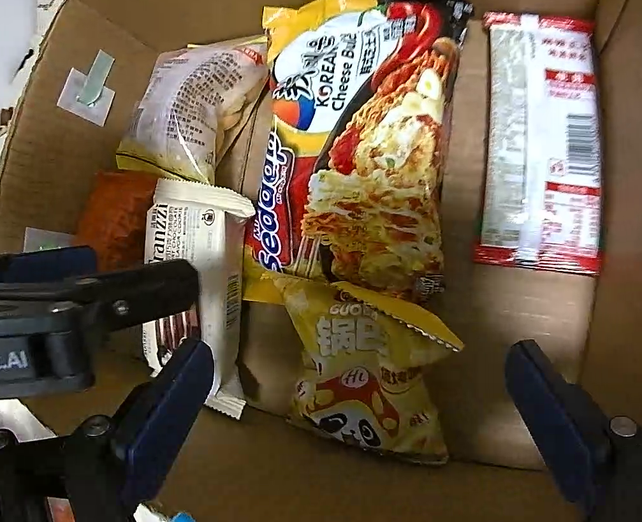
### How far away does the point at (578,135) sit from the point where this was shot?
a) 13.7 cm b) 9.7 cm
a

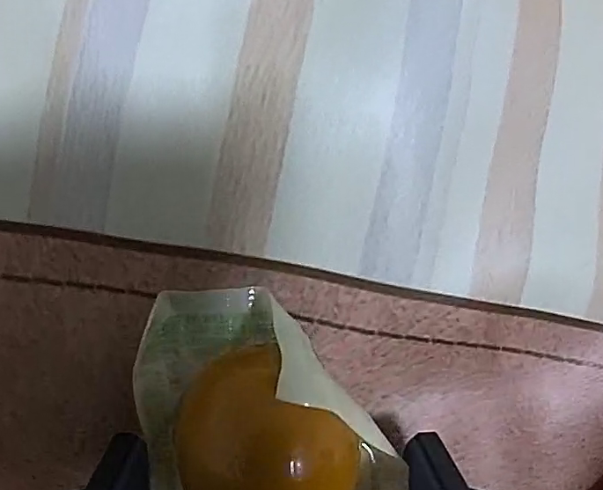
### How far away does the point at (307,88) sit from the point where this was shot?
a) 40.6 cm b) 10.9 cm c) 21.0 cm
b

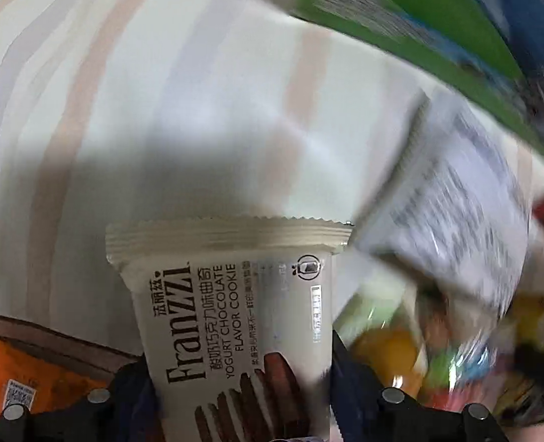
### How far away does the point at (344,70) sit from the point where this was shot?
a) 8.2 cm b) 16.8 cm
b

